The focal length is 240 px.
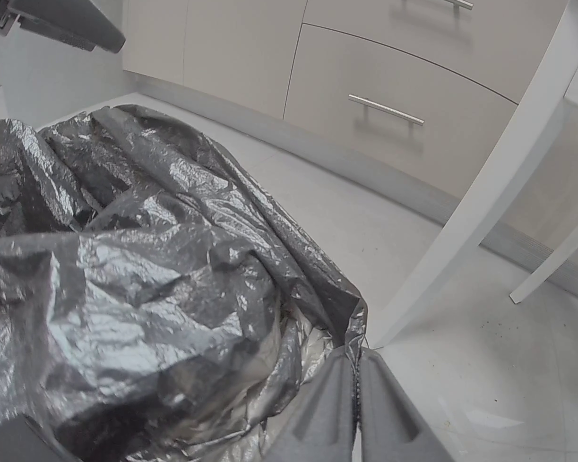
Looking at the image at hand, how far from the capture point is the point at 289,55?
0.460 meters

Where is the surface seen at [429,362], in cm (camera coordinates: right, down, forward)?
(19.8, 19.9, 29.6)

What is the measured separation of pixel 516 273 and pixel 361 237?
0.430 m

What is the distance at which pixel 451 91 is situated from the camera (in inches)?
12.99

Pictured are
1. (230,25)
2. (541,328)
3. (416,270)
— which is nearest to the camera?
(416,270)

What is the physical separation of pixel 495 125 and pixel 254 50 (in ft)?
1.769

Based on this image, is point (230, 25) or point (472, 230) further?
point (230, 25)

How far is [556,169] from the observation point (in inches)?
10.81

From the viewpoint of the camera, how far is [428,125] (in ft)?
1.273

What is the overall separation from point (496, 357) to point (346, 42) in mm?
644

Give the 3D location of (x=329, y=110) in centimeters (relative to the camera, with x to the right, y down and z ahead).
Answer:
(7.7, -25.8, 48.4)

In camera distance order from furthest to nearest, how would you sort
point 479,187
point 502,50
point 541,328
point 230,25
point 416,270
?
point 230,25 → point 541,328 → point 502,50 → point 416,270 → point 479,187

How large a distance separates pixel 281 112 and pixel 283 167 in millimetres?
136

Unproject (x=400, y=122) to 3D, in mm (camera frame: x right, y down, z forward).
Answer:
(209, -214, 415)

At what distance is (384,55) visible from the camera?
0.359 m

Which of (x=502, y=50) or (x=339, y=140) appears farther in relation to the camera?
(x=339, y=140)

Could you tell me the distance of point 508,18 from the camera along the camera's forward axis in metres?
0.202

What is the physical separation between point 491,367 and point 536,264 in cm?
37.5

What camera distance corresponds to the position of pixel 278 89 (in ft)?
1.708

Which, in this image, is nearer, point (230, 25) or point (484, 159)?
point (484, 159)

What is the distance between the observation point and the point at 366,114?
1.460 feet

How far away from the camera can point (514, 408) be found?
0.225 metres

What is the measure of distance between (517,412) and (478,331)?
0.158m
